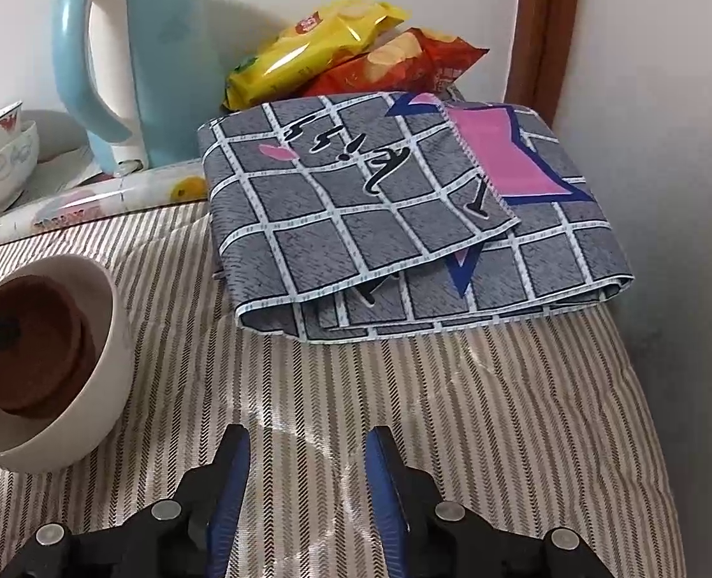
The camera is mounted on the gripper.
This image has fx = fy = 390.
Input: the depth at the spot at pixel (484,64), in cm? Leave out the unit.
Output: 43.9
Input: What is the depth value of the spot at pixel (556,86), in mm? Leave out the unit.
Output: 406
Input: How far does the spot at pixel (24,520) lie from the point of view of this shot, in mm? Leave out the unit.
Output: 126
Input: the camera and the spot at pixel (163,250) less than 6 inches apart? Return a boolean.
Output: false
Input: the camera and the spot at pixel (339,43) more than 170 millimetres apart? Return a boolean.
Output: true
